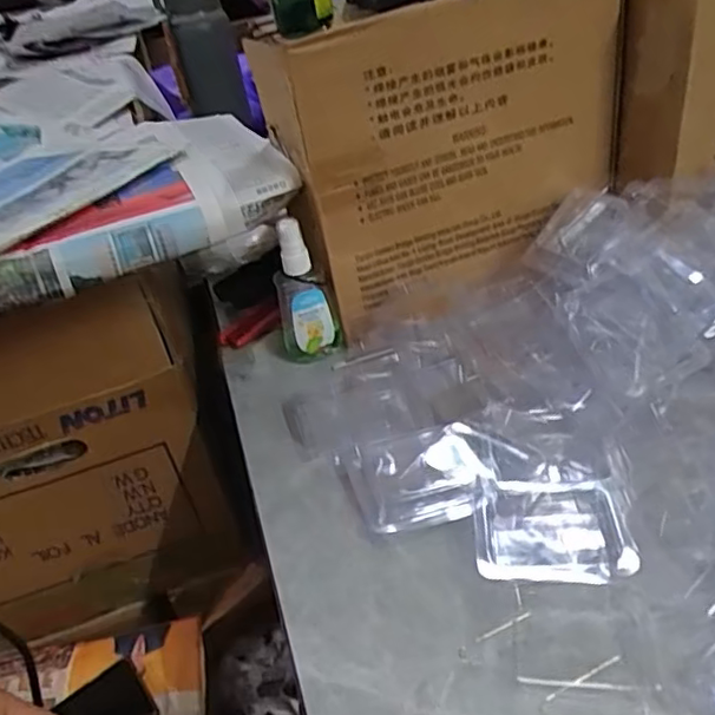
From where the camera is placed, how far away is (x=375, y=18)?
49.3 centimetres

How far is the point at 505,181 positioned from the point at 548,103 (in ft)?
0.232

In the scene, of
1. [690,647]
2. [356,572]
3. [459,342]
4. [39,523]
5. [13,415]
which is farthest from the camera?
[39,523]

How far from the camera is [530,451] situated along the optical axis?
18.94 inches

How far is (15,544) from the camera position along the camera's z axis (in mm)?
746

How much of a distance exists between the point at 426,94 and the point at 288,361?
25.9 cm

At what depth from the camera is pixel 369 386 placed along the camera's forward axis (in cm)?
60.7

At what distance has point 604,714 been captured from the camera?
1.191 ft

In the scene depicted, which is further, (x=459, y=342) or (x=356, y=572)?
(x=459, y=342)

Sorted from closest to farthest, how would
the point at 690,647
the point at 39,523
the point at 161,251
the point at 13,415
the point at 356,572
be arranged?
the point at 690,647 → the point at 356,572 → the point at 161,251 → the point at 13,415 → the point at 39,523

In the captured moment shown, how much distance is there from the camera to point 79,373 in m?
0.644

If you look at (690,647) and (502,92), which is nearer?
(690,647)

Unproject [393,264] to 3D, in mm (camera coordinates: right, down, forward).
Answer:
(32, -82, 618)

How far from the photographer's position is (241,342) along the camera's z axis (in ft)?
2.211

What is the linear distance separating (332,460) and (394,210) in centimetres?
21.7

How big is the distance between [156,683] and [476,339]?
0.477m

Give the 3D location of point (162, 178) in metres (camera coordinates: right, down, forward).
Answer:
(-0.165, -0.151, 0.586)

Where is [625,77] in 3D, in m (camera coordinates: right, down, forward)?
(0.225, -0.235, 0.582)

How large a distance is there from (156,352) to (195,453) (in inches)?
6.48

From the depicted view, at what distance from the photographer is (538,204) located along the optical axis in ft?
2.072

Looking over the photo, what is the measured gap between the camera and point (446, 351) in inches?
23.47

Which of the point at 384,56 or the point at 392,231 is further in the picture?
the point at 392,231

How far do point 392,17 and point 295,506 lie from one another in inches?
14.17
